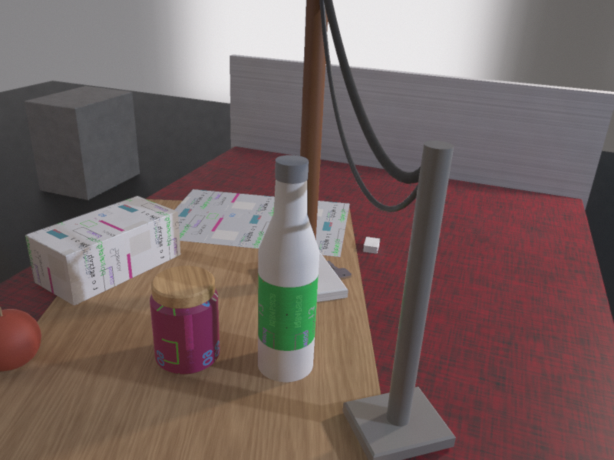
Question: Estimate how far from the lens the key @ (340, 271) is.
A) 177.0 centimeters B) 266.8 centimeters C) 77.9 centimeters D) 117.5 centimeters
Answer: C) 77.9 centimeters

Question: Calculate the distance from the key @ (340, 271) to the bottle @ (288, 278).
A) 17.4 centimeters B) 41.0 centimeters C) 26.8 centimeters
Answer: C) 26.8 centimeters

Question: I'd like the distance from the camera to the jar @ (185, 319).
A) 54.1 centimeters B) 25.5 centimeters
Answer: A) 54.1 centimeters

